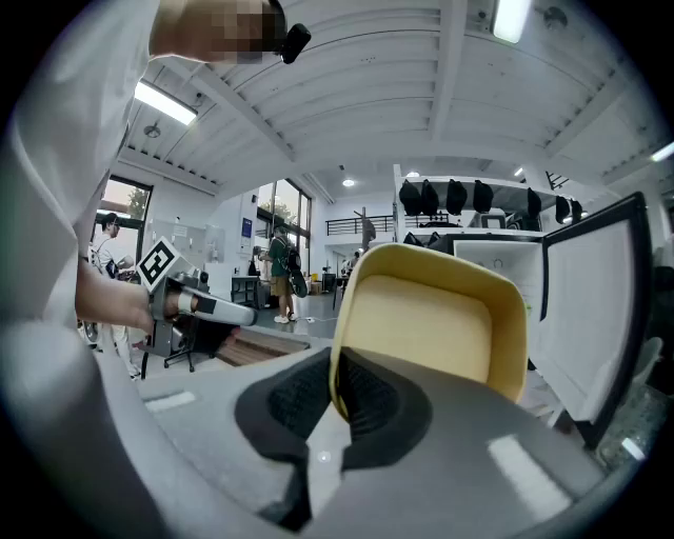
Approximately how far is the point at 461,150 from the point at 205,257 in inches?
165.03

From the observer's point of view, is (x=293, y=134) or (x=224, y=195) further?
(x=224, y=195)

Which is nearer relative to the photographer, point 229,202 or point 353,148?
point 353,148

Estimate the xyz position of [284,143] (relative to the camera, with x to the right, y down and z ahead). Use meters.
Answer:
(-0.716, -1.692, 1.787)

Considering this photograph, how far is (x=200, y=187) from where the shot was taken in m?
2.210

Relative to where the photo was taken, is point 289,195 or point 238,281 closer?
point 238,281

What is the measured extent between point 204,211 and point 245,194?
4.004 ft

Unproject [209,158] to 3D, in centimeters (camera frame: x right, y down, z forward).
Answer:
(-200.5, -170.8, 178.0)

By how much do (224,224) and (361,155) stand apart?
9.577 ft

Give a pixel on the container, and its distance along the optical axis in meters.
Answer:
[443, 322], 0.139 meters

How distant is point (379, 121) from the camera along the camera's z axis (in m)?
1.476

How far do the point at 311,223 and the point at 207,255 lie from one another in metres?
4.592

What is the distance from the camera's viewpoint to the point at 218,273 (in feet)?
7.781

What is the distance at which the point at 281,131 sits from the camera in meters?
1.599

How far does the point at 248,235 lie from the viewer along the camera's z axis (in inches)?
137.11

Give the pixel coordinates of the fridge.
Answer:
(491, 253)

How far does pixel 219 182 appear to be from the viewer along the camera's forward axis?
96.53 inches

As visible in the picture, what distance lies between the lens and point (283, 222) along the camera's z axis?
507.8 centimetres

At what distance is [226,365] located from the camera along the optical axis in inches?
59.70
